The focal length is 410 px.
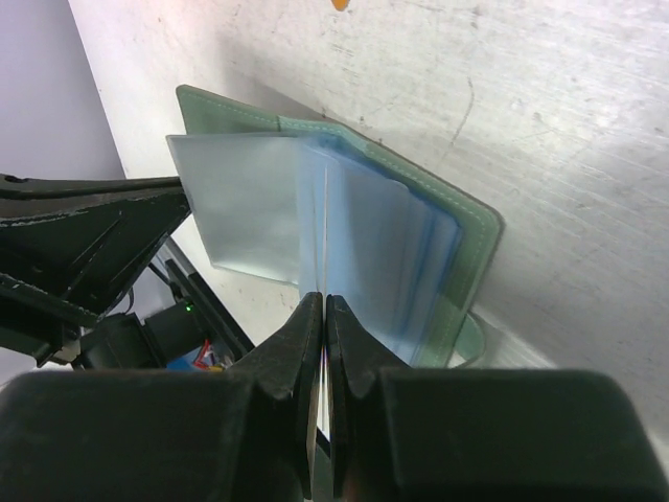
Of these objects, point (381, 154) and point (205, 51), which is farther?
point (205, 51)

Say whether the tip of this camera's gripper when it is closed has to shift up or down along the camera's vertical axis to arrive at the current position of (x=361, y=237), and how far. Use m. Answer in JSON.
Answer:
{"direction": "up", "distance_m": 0.023}

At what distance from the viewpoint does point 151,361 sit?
46.3 cm

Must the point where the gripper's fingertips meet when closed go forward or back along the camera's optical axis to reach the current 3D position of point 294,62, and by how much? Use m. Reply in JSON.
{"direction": "forward", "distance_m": 0.024}

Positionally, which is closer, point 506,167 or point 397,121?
point 506,167

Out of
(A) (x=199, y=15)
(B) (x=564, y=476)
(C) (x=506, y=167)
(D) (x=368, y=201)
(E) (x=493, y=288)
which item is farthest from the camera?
(A) (x=199, y=15)

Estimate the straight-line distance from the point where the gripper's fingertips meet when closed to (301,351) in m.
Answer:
0.061

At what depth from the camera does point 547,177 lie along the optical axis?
0.106 meters

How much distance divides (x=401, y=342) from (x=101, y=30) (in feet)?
1.387

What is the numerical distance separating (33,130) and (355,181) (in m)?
0.588

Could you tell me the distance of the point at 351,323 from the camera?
4.29 inches

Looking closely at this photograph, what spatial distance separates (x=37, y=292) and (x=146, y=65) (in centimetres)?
22.6

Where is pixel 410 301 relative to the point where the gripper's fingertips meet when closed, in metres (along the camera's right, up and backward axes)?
(0.034, -0.002, -0.016)

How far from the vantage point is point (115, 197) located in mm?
197

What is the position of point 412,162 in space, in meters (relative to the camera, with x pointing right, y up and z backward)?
(0.028, 0.030, -0.142)

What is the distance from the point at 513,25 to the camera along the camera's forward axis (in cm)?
9.8

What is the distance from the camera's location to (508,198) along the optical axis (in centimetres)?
11.8

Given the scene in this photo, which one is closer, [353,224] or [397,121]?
[397,121]

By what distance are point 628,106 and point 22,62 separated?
0.647 m

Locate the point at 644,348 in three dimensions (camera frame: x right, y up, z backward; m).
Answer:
(0.079, -0.025, -0.103)

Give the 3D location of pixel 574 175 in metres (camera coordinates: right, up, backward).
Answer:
(0.060, 0.018, -0.100)

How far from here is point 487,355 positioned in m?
0.149

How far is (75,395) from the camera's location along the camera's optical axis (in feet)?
0.105

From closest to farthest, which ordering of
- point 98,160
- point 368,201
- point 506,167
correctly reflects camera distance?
point 506,167 < point 368,201 < point 98,160

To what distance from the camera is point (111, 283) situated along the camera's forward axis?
212 millimetres

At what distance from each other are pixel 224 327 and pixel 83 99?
38.6cm

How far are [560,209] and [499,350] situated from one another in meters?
0.059
